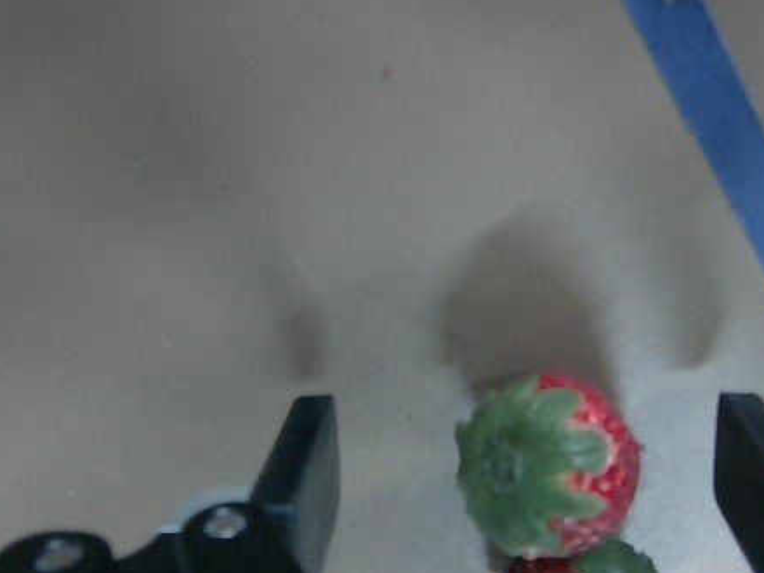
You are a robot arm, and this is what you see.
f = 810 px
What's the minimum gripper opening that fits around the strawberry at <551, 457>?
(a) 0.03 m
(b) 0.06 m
a
